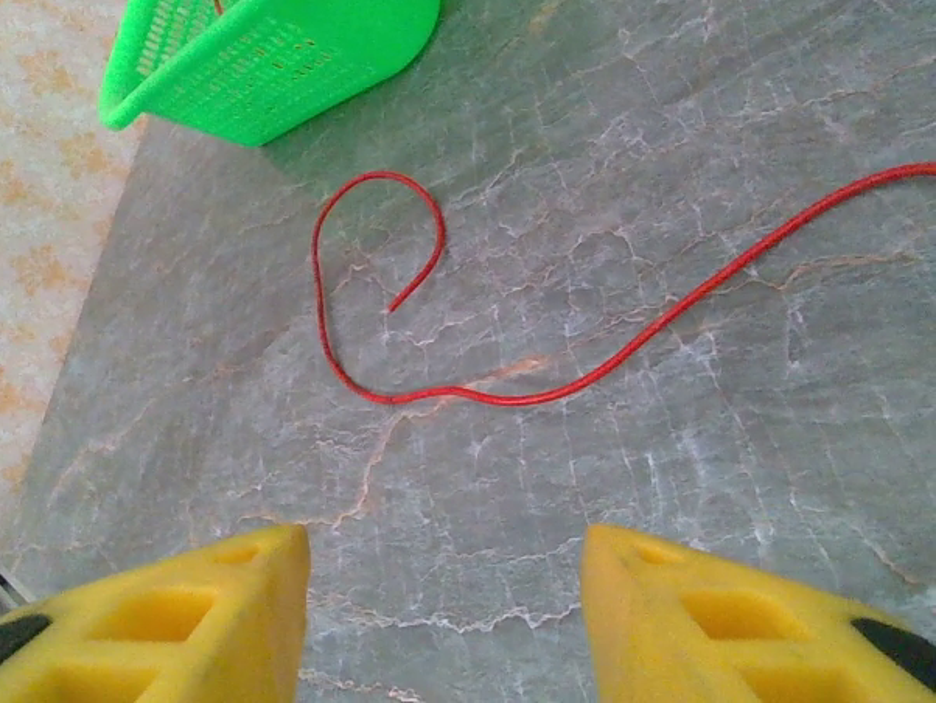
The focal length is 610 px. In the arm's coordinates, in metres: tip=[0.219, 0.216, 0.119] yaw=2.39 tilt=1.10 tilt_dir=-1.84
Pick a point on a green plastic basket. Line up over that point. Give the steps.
Green plastic basket: at (311, 30)
Spot straight below the gripper: (707, 578)
Error right in the image ≈ -0.118 m
Error up in the image ≈ 0.250 m
Image right, in the arm's axes = (cos(yaw), sin(yaw)) = (cos(2.39), sin(2.39)) = (-0.731, 0.683)
Image up, in the arm's axes = (-sin(yaw), cos(yaw)) = (-0.683, -0.731)
Move = error right · image right + error up · image up = -0.118 · (-0.731, 0.683) + 0.250 · (-0.683, -0.731) = (-0.084, -0.263) m
Target = tip + move = (0.219, 0.216) + (-0.084, -0.263) = (0.135, -0.047) m
Length of the move = √((-0.084)² + (-0.263)²) = 0.276 m
Lined up already (within 0.02 m)? 0.276 ≥ 0.02, so no
